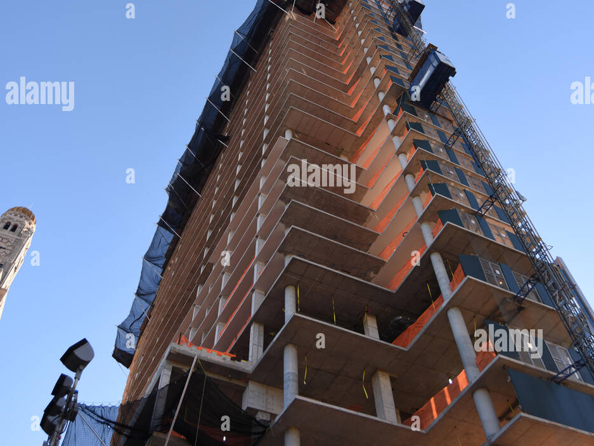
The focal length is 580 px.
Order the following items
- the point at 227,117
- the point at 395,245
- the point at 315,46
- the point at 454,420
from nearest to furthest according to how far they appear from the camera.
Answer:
the point at 454,420 < the point at 395,245 < the point at 315,46 < the point at 227,117

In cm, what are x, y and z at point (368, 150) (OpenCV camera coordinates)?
(407, -418, 3306)

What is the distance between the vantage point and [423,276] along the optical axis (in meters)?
22.4

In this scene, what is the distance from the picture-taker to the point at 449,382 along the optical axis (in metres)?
21.6

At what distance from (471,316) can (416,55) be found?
24.5m

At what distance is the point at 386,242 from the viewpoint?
26.6 m

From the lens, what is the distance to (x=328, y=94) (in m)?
38.4

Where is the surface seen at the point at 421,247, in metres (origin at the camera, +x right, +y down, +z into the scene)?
(5.07, 1.01, 23.57)

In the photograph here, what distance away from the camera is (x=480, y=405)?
17047 millimetres

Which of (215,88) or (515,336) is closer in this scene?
(515,336)

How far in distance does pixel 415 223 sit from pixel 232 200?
18537mm

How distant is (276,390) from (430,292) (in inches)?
272

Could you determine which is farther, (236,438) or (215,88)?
(215,88)

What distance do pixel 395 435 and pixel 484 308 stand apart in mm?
5416

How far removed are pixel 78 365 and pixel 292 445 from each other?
877 centimetres

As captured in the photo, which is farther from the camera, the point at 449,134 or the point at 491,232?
the point at 449,134

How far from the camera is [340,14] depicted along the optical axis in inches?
2078

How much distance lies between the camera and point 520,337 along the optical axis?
63.1 ft

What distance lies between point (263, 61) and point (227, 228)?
20084mm

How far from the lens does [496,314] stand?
2028 centimetres

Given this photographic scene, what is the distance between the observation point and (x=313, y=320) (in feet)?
66.4

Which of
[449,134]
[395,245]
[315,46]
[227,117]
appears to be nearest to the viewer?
[395,245]

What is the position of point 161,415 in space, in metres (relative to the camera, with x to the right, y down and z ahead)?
(-4.18, 5.97, 18.42)
